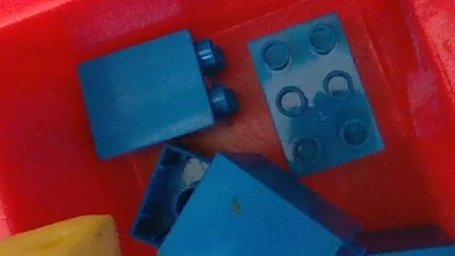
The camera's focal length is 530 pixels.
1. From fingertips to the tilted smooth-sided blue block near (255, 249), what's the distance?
around 3.8 centimetres
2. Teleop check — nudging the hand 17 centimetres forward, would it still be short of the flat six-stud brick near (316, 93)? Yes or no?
no
